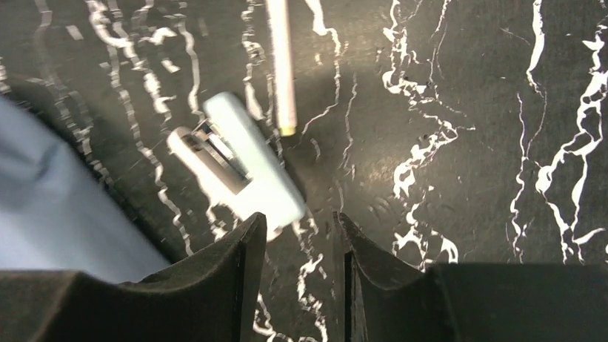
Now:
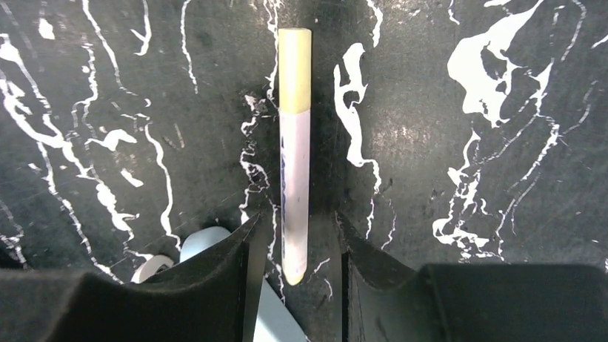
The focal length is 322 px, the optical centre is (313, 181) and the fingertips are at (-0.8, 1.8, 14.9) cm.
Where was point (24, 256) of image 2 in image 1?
[91, 147]
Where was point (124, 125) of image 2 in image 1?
[166, 23]
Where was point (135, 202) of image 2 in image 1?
[172, 85]
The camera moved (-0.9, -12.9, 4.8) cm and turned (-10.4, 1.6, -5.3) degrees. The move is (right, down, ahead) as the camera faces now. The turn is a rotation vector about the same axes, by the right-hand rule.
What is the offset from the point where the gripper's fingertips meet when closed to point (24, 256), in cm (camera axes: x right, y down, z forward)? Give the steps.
Match in image 1: (91, 147)
Lens distortion: small
Without the rotation = (91, 147) rotated by (10.4, -1.6, 5.3) degrees = (75, 62)
Shift in y = 62 - 256 = -194 px
Pixels from centre = 62 - 181 = -119 px
Depth = (focal length * move down - pixels from centre * move ahead) / shift = (322 * (-12.9) - (-119) * 4.8) / (-194) = (-4153.8 - (-571.2)) / (-194) = -3582.6 / (-194) = 18.5 cm
Right of the camera: about -16.8 cm
Down from the camera: about 4.4 cm
From the fingertips = (right, down, depth) - fingertips = (-16.8, 4.4, 18.5) - (-0.8, 1.8, 14.9) = (-16.0, 2.6, 3.6) cm
If I closed now, would that point be between the fingertips? no
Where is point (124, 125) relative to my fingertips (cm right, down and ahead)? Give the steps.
Match in image 1: (166, 23)
Lens distortion: small
Without the rotation = (166, 23) rotated by (10.4, -1.6, 5.3) degrees = (156, -76)
Shift in y = -76 - 125 = -201 px
Pixels from centre = -76 - 181 = -257 px
Depth = (focal length * move down - pixels from centre * move ahead) / shift = (322 * (-12.9) - (-257) * 4.8) / (-201) = (-4153.8 - (-1233.6)) / (-201) = -2920.2 / (-201) = 14.5 cm
Right of the camera = (x - centre x) * depth / focal length = (124 - 313) * 14.5 / 322 = -8.5 cm
Down from the camera = (y - centre y) * depth / focal length = (125 - 181) * 14.5 / 322 = -2.5 cm
From the fingertips = (right, down, depth) - fingertips = (-8.5, -2.5, 14.5) - (-0.8, 1.8, 14.9) = (-7.7, -4.3, -0.4) cm
If I closed now, would that point be between the fingertips? no
